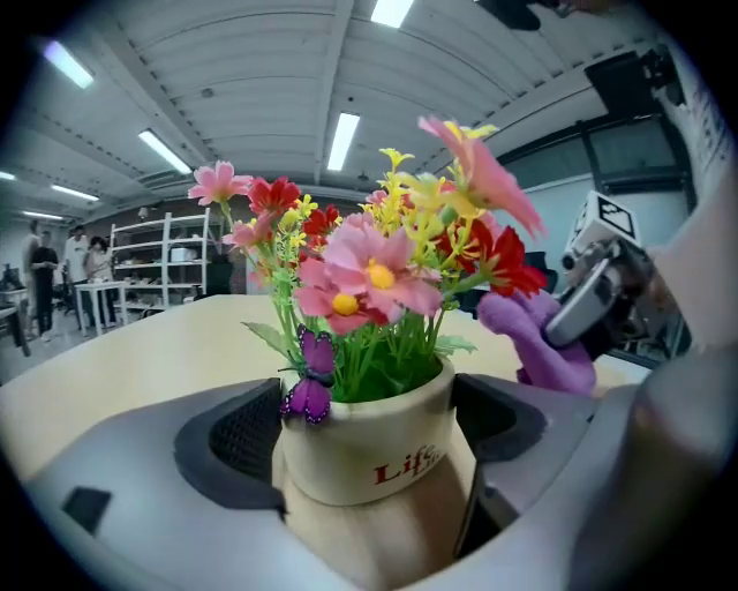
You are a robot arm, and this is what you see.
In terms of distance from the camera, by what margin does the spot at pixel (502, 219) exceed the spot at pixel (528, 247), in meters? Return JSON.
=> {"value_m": 0.30}
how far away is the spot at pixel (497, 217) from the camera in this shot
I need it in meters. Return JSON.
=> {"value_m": 2.00}
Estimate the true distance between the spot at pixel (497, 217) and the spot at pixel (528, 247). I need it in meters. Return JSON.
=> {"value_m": 0.64}
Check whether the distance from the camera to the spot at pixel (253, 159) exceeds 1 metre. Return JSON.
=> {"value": true}
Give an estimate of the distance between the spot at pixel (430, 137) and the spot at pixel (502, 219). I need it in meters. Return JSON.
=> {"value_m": 1.59}
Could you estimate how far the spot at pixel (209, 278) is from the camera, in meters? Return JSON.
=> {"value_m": 2.44}
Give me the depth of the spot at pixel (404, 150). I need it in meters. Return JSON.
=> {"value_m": 2.37}
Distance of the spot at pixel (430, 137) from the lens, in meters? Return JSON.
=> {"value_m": 1.98}
